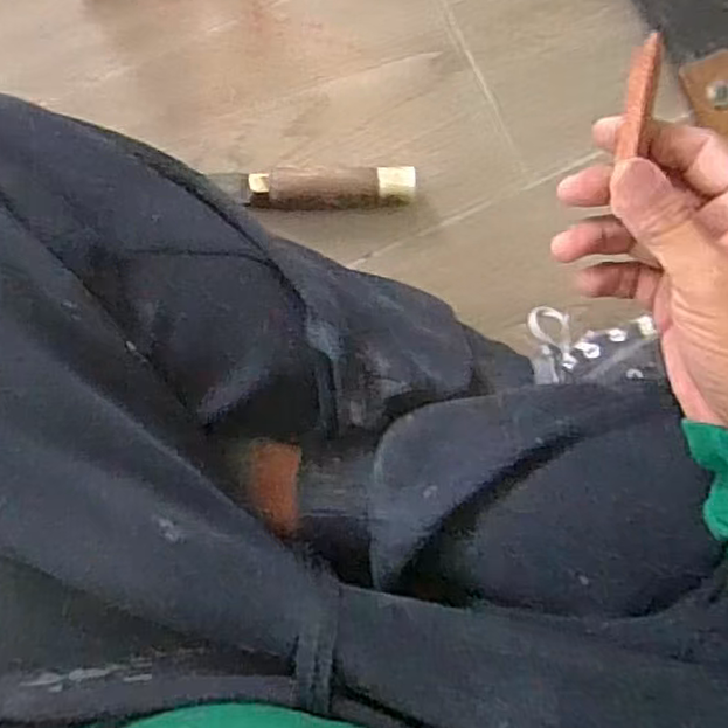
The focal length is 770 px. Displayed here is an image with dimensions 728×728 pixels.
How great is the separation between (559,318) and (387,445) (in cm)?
16.9

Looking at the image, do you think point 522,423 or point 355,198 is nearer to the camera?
point 522,423

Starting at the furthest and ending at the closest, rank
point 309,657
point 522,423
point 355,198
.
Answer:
point 355,198
point 522,423
point 309,657

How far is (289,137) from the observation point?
0.553 metres

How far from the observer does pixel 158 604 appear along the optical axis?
0.407m

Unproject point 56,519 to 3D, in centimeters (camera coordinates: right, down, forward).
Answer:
(-15.6, 7.5, 39.3)

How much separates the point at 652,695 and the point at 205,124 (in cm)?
44.0

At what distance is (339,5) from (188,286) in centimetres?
27.5

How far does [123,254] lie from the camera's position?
15.44 inches

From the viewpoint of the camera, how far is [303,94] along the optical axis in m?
0.549

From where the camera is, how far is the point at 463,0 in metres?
0.556

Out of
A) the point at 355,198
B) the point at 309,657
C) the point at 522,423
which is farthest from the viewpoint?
the point at 355,198

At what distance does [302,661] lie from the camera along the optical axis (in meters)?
0.414

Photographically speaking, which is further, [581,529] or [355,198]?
[355,198]

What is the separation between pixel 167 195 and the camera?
410 millimetres

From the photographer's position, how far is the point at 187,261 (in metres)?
0.411

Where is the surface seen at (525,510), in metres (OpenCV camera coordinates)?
(0.085, 0.074, 0.444)

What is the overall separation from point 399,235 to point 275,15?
0.625 feet

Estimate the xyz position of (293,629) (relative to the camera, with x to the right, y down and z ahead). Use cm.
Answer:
(-3.8, 13.0, 41.4)

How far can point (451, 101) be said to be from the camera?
1.825 ft

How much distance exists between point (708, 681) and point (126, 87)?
1.657ft

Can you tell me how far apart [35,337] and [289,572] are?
17.8 centimetres
